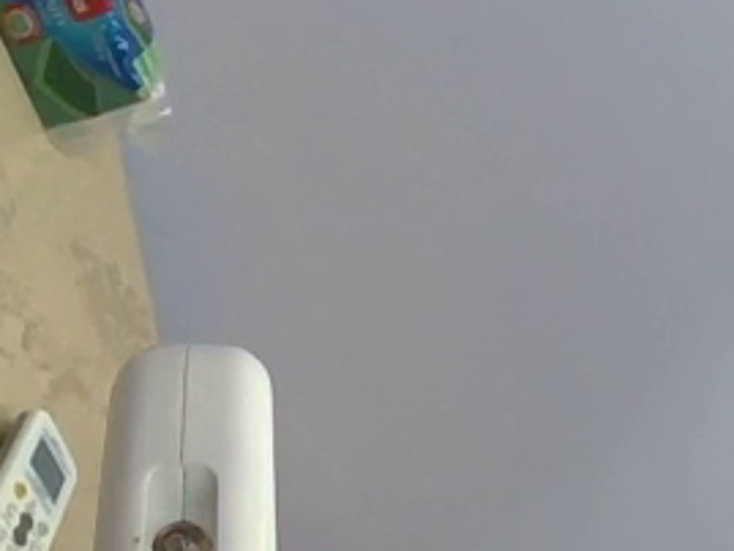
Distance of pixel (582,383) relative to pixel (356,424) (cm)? It's about 16.6 cm.
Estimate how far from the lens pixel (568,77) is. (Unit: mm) It's roughly 789 mm from the lens.
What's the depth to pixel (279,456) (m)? Depth: 0.805 m.
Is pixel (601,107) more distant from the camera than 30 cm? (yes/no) Yes.
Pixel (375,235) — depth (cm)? It's roughly 80.3 cm from the lens.
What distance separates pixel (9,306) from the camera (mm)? I'd say 569 mm.
